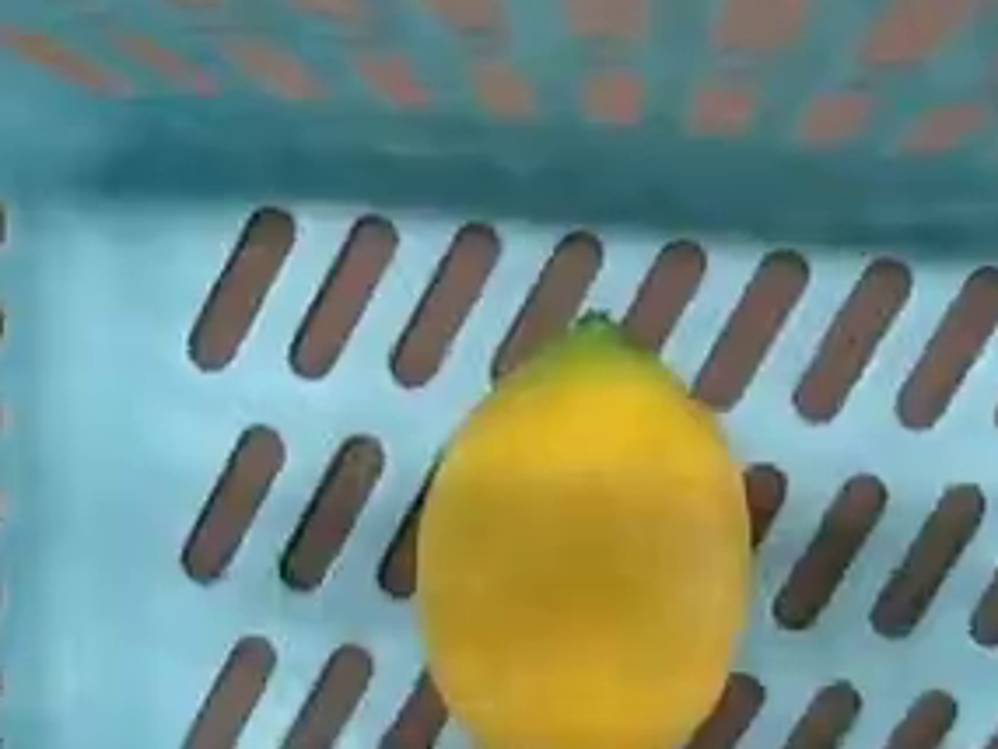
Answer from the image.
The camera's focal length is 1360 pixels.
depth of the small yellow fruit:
0.242 metres
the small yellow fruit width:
0.072 metres
